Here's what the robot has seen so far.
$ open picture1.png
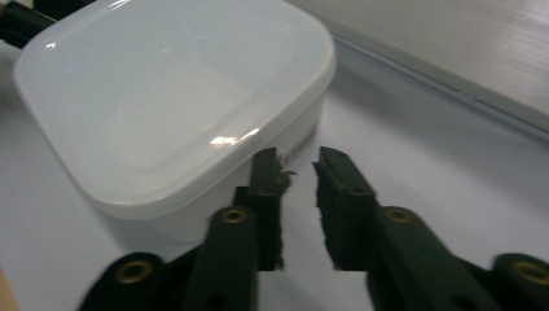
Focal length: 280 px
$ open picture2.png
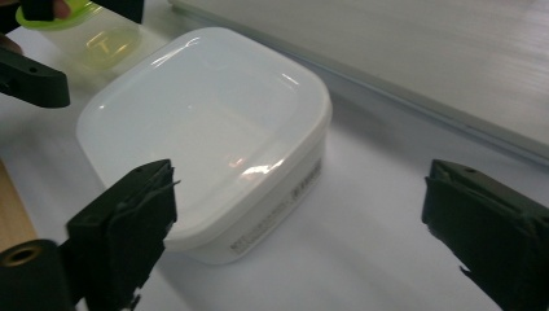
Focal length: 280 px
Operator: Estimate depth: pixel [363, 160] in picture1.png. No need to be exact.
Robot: 16cm
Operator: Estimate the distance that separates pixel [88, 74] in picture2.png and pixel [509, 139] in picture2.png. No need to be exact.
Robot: 37cm
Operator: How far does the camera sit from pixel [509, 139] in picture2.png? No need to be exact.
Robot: 16cm
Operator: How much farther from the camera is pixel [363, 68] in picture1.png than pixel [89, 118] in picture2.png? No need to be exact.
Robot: 4cm
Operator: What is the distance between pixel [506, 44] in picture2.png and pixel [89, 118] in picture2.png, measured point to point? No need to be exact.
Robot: 27cm
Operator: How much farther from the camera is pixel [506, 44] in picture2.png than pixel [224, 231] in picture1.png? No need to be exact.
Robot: 13cm
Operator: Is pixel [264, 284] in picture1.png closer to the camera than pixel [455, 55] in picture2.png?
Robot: yes
